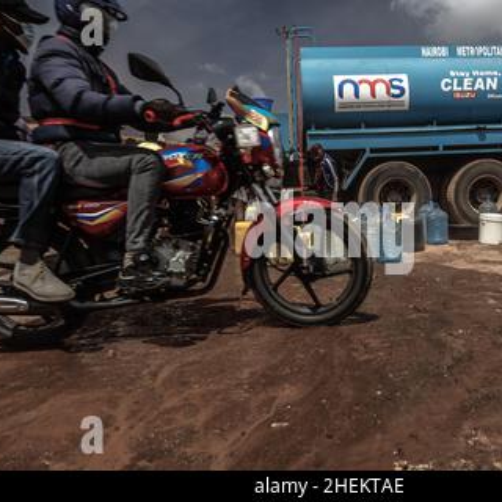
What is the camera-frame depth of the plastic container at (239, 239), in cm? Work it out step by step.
Opposite edges: (248, 220), (236, 253)
True size parallel to the image plane ≈ 41.0 cm
Size in pixels = √((248 − 236)² + (253 − 220)²) = 35 px
Focal length ≈ 580 px
Distance = focal length × true size ÷ size in pixels = 580 × 41.0 ÷ 35 = 679.4 cm
